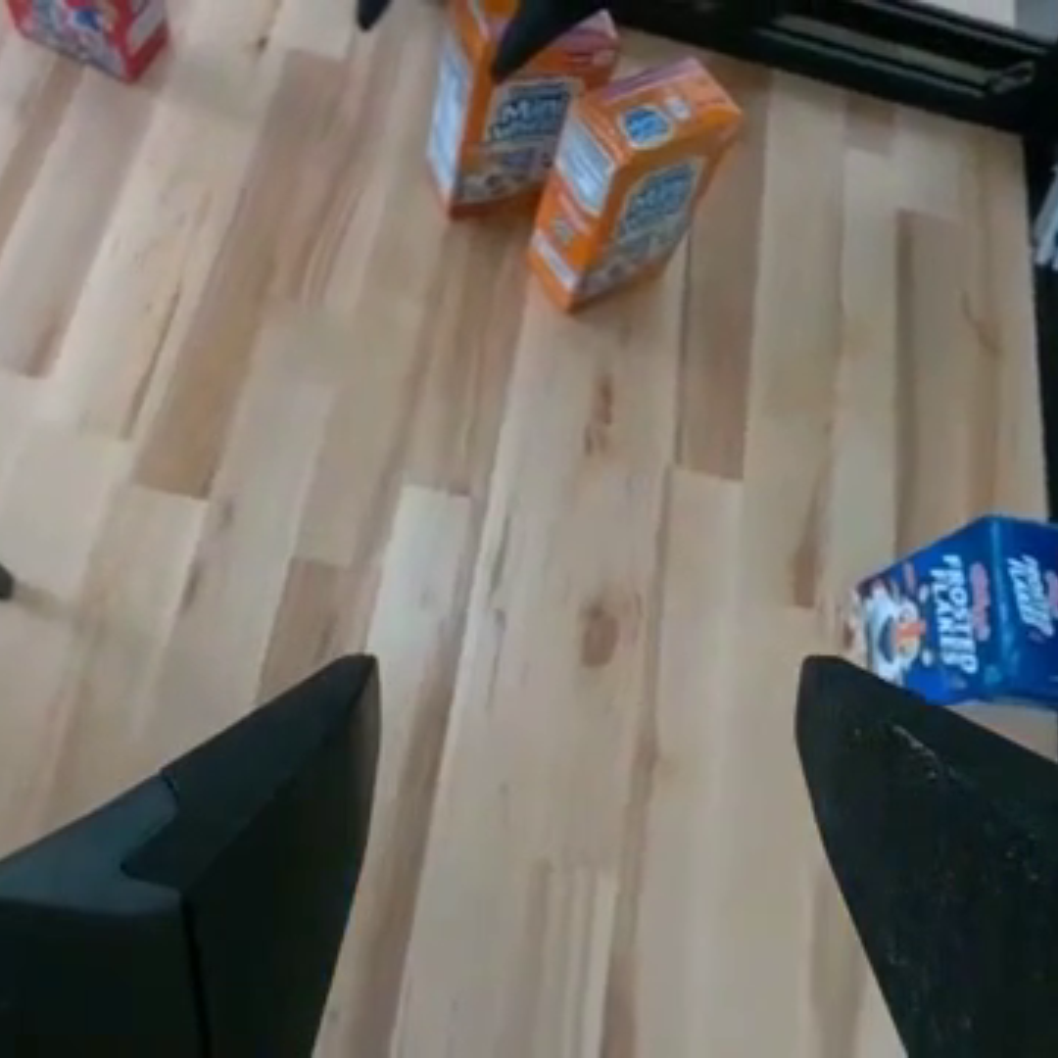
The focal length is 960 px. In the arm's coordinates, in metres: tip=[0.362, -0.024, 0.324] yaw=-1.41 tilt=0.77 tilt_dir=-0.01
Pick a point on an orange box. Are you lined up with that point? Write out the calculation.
Orange box: pixel (656, 127)
Going straight down, the gripper lands at: (417, 885)
Offset right in the image ≈ 0.086 m
Offset up in the image ≈ 0.312 m
Image right, in the arm's axes = (cos(yaw), sin(yaw)) = (cos(-1.41), sin(-1.41)) = (0.160, -0.987)
Image up, in the arm's axes = (-sin(yaw), cos(yaw)) = (0.987, 0.160)
Move = offset right × image right + offset up × image up = 0.086 × (0.160, -0.987) + 0.312 × (0.987, 0.160) = (0.322, -0.035) m
Target = tip + move = (0.362, -0.024) + (0.322, -0.035) = (0.684, -0.059) m
Length of the move = √(0.322² + (-0.035)²) = 0.324 m
Lined up (within 0.02 m)? 0.324 ≥ 0.02, so no
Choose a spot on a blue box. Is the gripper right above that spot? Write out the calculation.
Blue box: pixel (974, 606)
Going straight down, the gripper lands at: (417, 885)
Offset right in the image ≈ 0.217 m
Offset up in the image ≈ 0.103 m
Image right, in the arm's axes = (cos(yaw), sin(yaw)) = (cos(-1.41), sin(-1.41)) = (0.160, -0.987)
Image up, in the arm's axes = (-sin(yaw), cos(yaw)) = (0.987, 0.160)
Move = offset right × image right + offset up × image up = 0.217 × (0.160, -0.987) + 0.103 × (0.987, 0.160) = (0.136, -0.198) m
Target = tip + move = (0.362, -0.024) + (0.136, -0.198) = (0.498, -0.222) m
Length of the move = √(0.136² + (-0.198)²) = 0.240 m
Lined up (within 0.02 m)? 0.240 ≥ 0.02, so no
